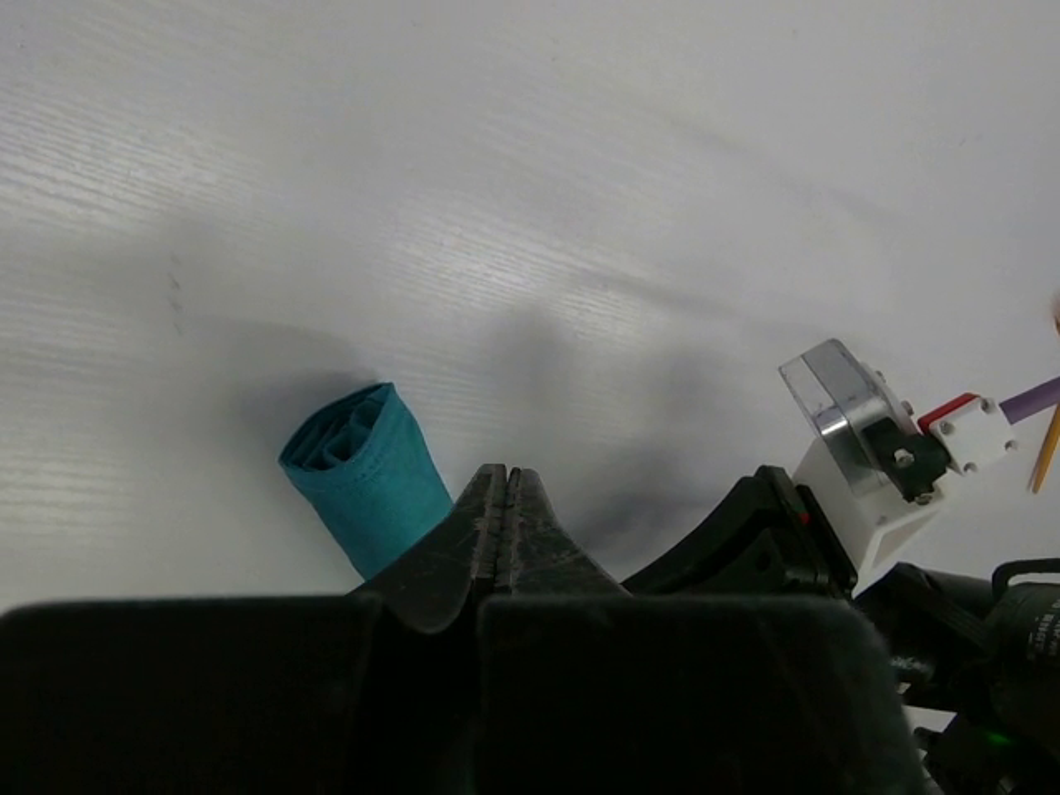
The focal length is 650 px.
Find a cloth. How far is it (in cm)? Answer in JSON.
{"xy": [355, 459], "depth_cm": 22.7}
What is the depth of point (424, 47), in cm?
24.8
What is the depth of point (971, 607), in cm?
24.6
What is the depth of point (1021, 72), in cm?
42.8
